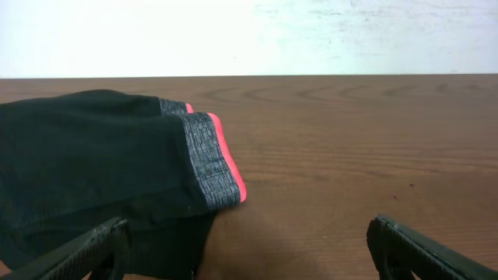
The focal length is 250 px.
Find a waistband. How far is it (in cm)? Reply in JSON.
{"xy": [204, 159], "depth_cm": 25.7}
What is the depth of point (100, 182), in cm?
19.7
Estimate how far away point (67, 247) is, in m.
0.07
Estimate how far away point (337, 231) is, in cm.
27.4
